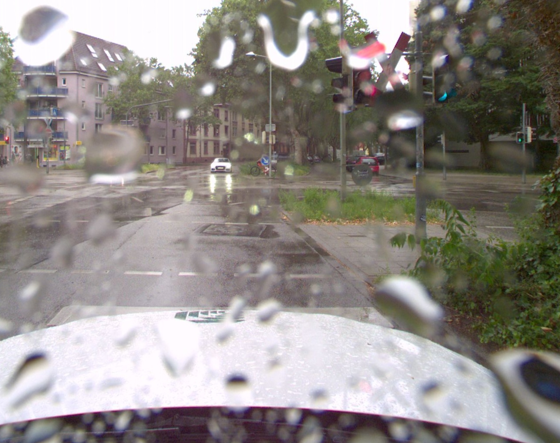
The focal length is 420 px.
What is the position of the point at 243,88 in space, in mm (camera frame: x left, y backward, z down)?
(3786, -41819, -13362)

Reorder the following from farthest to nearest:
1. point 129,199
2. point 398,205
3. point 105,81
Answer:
point 105,81
point 129,199
point 398,205

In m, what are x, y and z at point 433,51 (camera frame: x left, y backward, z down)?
(-2.45, -7.07, -2.74)

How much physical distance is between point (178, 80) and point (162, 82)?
5.23 m

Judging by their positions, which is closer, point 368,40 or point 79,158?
point 368,40

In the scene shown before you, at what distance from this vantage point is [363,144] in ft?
24.5

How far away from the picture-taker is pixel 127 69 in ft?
162

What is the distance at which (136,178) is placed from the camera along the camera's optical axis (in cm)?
2877

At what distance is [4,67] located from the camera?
105 ft

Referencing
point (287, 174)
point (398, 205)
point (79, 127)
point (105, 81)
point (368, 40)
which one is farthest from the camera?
point (105, 81)

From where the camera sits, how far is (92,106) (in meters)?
50.3

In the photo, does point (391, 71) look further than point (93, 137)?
No

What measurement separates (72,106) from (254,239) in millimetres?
34823

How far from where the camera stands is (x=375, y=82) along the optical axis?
717 centimetres

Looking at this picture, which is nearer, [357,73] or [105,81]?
[357,73]

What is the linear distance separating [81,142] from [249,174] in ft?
93.4

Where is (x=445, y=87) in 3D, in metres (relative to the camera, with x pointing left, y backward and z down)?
(-2.61, -7.15, -2.16)

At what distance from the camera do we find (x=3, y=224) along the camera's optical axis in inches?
326

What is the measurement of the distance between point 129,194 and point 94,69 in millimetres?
31019

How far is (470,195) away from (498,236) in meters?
2.51

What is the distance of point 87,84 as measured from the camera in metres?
49.2

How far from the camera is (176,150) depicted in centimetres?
6851

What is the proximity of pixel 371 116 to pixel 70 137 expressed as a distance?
50362 millimetres
